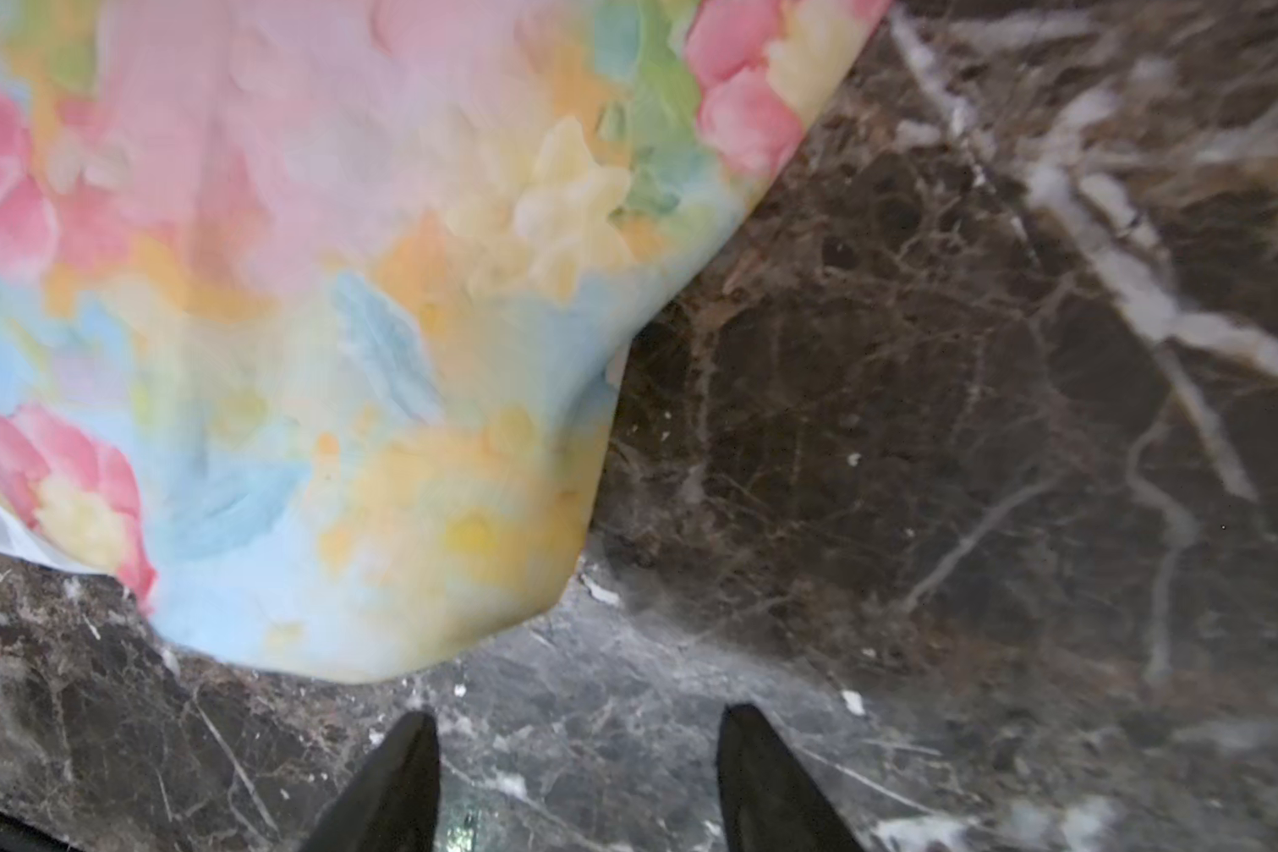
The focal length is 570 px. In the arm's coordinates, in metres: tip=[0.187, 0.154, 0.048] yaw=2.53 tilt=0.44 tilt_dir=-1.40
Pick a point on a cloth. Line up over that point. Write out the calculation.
Cloth: pixel (261, 281)
Going straight down, the gripper lands at: (629, 619)
Offset right in the picture: about -0.044 m
Offset up in the picture: about 0.069 m
Picture right, in the arm's axes = (cos(yaw), sin(yaw)) = (cos(2.53), sin(2.53)) = (-0.819, 0.574)
Picture up, in the arm's axes = (-sin(yaw), cos(yaw)) = (-0.574, -0.819)
Move = offset right * picture right + offset up * picture up = -0.044 * (-0.819, 0.574) + 0.069 * (-0.574, -0.819) = (-0.004, -0.082) m
Target = tip + move = (0.187, 0.154) + (-0.004, -0.082) = (0.183, 0.072) m
Length of the move = sqrt((-0.004)^2 + (-0.082)^2) = 0.082 m
Lined up before moving (within 0.02 m)? 0.082 >= 0.02, so no
